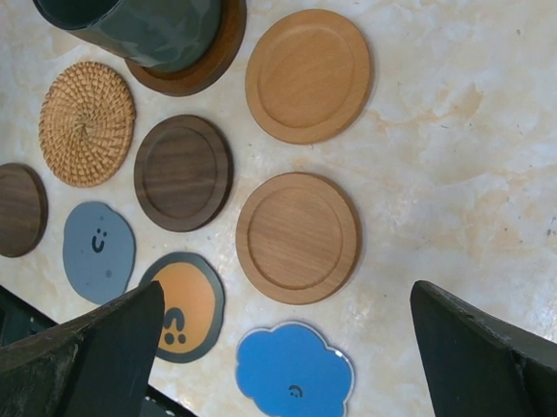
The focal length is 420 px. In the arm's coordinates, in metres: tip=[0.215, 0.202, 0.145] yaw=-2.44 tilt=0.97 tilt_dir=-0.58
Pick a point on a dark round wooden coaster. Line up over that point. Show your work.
Dark round wooden coaster: at (182, 169)
Where the gripper would land: (366, 270)
Offset right in the picture ~ -0.141 m
Offset up in the picture ~ 0.073 m
Picture right, in the arm's axes = (cos(yaw), sin(yaw)) = (cos(-2.44), sin(-2.44)) = (-0.764, -0.645)
Picture up, in the arm's axes = (-sin(yaw), cos(yaw)) = (0.645, -0.764)
Move = offset right * picture right + offset up * picture up = -0.141 * (-0.764, -0.645) + 0.073 * (0.645, -0.764) = (0.155, 0.035) m
New position = tip + move = (0.215, 0.202) + (0.155, 0.035) = (0.370, 0.237) m
Distance to move = sqrt(0.155**2 + 0.035**2) = 0.159 m
Lined up to begin with (within 0.02 m)? 0.159 >= 0.02, so no
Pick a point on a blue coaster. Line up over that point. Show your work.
Blue coaster: at (293, 372)
Where the gripper would land: (366, 270)
Offset right in the picture ~ -0.052 m
Offset up in the picture ~ -0.072 m
Picture right, in the arm's axes = (cos(yaw), sin(yaw)) = (cos(-2.44), sin(-2.44)) = (-0.764, -0.645)
Picture up, in the arm's axes = (-sin(yaw), cos(yaw)) = (0.645, -0.764)
Move = offset right * picture right + offset up * picture up = -0.052 * (-0.764, -0.645) + (-0.072) * (0.645, -0.764) = (-0.007, 0.089) m
New position = tip + move = (0.215, 0.202) + (-0.007, 0.089) = (0.208, 0.291) m
Distance to move = sqrt((-0.007)**2 + 0.089**2) = 0.089 m
Lined up to begin with (within 0.02 m)? 0.089 >= 0.02, so no
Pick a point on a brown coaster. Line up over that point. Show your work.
Brown coaster: at (299, 228)
Where the gripper would land: (366, 270)
Offset right in the picture ~ -0.045 m
Offset up in the picture ~ 0.027 m
Picture right, in the arm's axes = (cos(yaw), sin(yaw)) = (cos(-2.44), sin(-2.44)) = (-0.764, -0.645)
Picture up, in the arm's axes = (-sin(yaw), cos(yaw)) = (0.645, -0.764)
Move = offset right * picture right + offset up * picture up = -0.045 * (-0.764, -0.645) + 0.027 * (0.645, -0.764) = (0.052, 0.008) m
New position = tip + move = (0.215, 0.202) + (0.052, 0.008) = (0.267, 0.210) m
Distance to move = sqrt(0.052**2 + 0.008**2) = 0.053 m
Lined up to begin with (within 0.02 m)? 0.053 >= 0.02, so no
